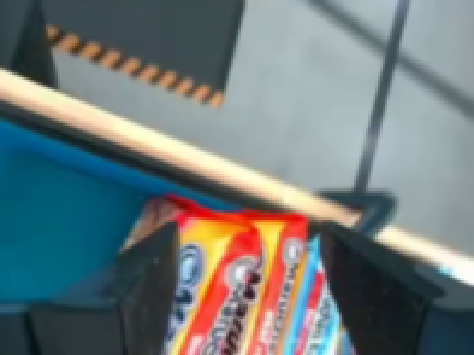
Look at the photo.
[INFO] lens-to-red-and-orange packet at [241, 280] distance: 17 cm
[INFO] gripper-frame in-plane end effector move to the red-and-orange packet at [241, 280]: left: 0 cm, down: 6 cm
